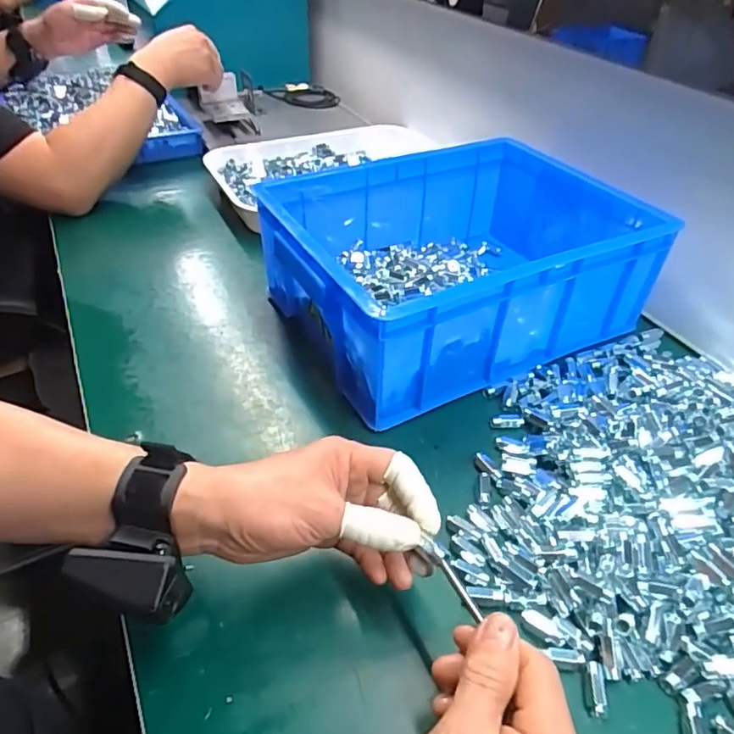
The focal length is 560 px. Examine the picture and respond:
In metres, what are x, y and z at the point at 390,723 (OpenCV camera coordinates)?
(0.014, 0.207, 0.326)

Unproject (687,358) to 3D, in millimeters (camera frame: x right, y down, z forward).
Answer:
(318, -9, 555)

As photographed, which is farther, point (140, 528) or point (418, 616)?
point (418, 616)

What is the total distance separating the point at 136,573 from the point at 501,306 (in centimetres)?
32.8

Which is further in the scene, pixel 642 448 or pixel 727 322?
pixel 727 322

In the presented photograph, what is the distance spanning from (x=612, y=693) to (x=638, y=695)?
1.5 cm

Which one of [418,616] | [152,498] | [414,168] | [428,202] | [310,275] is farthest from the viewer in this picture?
[428,202]

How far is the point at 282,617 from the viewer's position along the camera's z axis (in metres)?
0.37

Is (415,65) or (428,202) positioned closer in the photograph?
(428,202)

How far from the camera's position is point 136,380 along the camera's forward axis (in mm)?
526

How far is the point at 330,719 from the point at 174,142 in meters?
0.86

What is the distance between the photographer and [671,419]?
454mm

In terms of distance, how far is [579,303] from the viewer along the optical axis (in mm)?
527

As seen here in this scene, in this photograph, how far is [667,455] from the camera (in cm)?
42.1

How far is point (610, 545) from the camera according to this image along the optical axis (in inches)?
14.85

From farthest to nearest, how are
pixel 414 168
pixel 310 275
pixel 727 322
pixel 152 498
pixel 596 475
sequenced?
pixel 414 168 → pixel 727 322 → pixel 310 275 → pixel 596 475 → pixel 152 498

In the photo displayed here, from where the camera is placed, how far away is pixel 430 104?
892 mm

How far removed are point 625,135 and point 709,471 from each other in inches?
15.21

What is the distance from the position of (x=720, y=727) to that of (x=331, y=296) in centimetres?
37.6

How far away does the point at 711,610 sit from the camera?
0.35m

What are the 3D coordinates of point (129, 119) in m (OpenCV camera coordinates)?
(-0.308, -0.321, 0.726)

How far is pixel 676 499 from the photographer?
400 mm

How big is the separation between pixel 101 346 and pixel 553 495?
438mm
